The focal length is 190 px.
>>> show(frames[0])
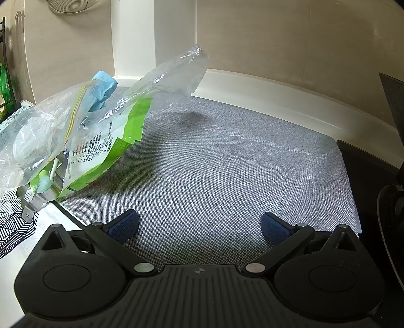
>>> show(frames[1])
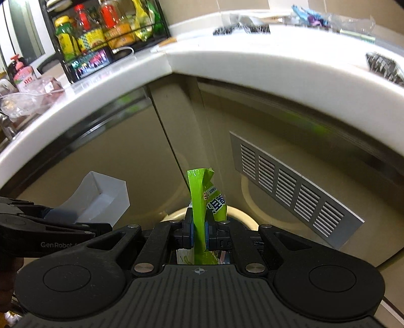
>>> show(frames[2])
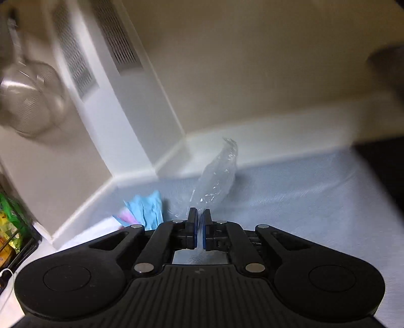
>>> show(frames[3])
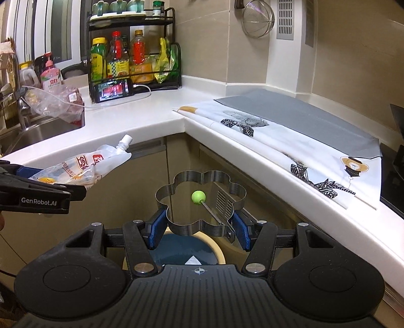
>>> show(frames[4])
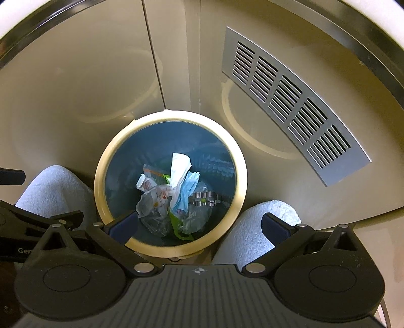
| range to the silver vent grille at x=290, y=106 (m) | 0.21 |
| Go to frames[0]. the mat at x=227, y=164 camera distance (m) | 0.21 |
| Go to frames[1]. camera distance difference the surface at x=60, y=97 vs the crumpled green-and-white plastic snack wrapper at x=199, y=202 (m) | 0.26 |
